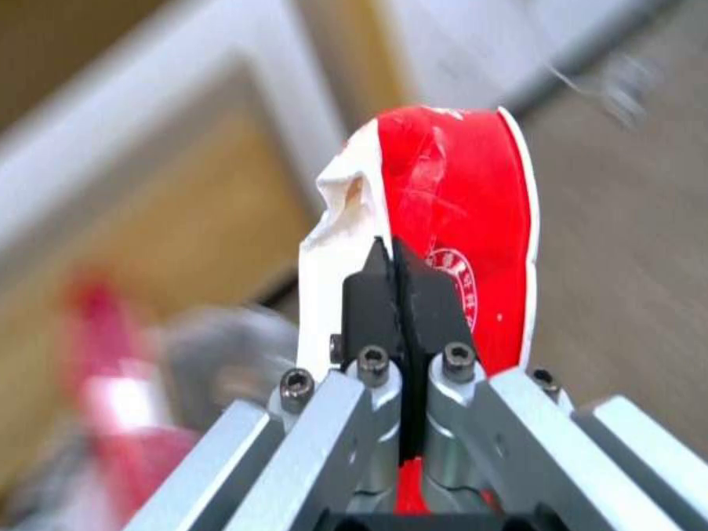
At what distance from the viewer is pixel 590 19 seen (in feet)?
3.283

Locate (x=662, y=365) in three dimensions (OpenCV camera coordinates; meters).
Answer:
(0.456, 0.110, 0.552)

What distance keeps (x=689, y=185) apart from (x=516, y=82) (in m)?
0.455

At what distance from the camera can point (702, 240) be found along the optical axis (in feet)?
2.079

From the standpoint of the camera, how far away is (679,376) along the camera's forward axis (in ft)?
1.751

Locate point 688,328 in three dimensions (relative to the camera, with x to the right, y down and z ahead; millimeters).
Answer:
(505, 71, 565)

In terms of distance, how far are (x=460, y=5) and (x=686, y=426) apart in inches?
30.62

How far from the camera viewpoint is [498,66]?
3.271 ft

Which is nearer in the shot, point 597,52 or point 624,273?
point 624,273

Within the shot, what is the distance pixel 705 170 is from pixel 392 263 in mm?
885

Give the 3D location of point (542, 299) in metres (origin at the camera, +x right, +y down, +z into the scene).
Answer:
(0.356, 0.047, 0.711)

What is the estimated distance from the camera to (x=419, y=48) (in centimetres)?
93.0

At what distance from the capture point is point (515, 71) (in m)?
1.014

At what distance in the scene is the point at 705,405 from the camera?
0.500 m

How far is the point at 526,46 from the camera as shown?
0.992 meters

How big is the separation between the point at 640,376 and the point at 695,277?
0.565 feet

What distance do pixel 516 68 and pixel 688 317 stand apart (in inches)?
25.06

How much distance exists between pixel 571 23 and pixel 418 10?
0.440m

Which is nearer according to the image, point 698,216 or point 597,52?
point 698,216

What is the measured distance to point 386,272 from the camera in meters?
0.127
